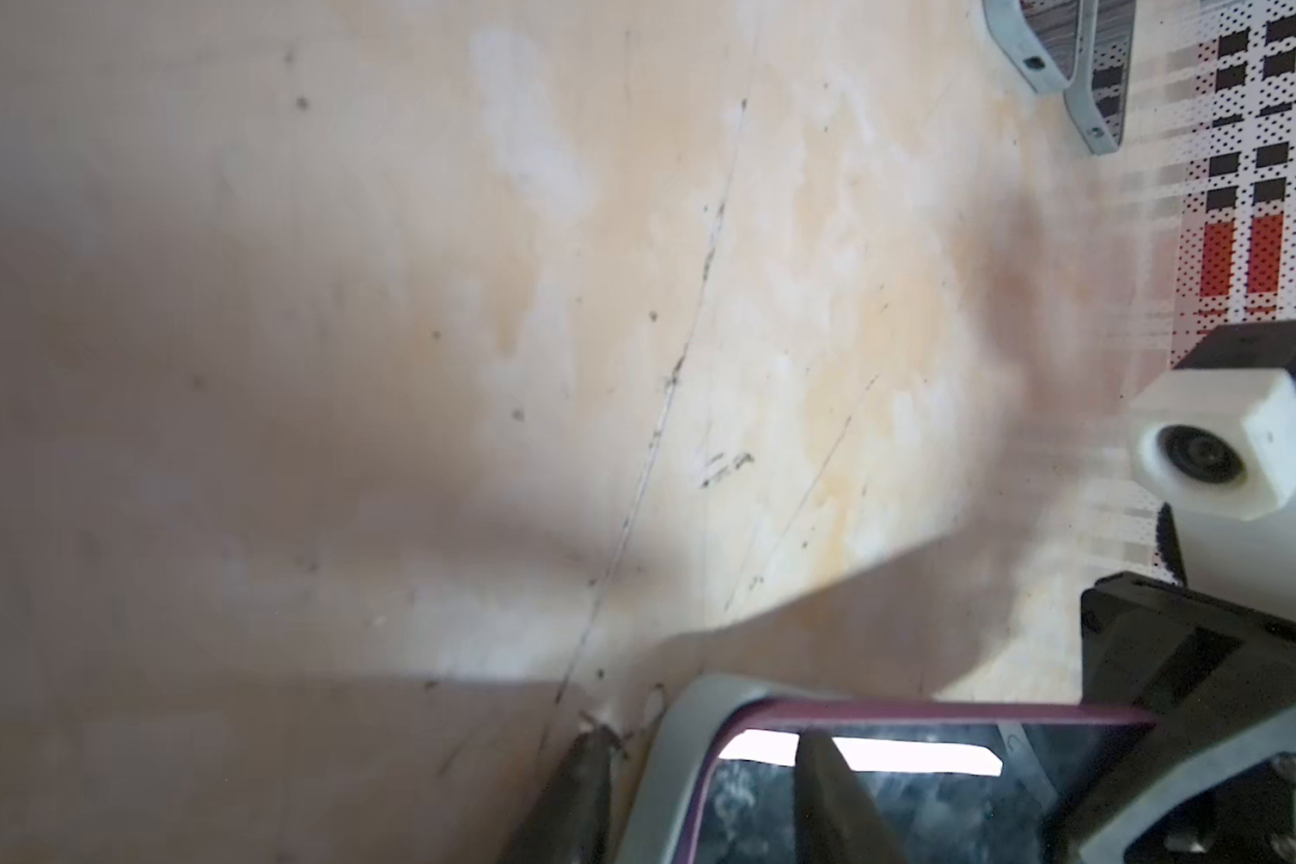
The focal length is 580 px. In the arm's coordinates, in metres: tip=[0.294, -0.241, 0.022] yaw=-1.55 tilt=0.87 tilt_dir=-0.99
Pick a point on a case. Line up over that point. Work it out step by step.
Case: pixel (657, 784)
Spot straight below the gripper: (663, 750)
Error right in the image ~ 0.000 m
Error up in the image ~ -0.007 m
Image right, in the arm's axes = (cos(yaw), sin(yaw)) = (cos(-1.55), sin(-1.55)) = (0.021, -1.000)
Image up, in the arm's axes = (-sin(yaw), cos(yaw)) = (1.000, 0.021)
Move = error right * image right + error up * image up = 0.000 * (0.021, -1.000) + (-0.007) * (1.000, 0.021) = (-0.007, 0.000) m
Goal = tip + move = (0.294, -0.241) + (-0.007, 0.000) = (0.287, -0.241) m
Distance to move = sqrt((-0.007)**2 + 0.000**2) = 0.007 m
Lined up before the move (within 0.02 m)? 0.007 < 0.02, so yes
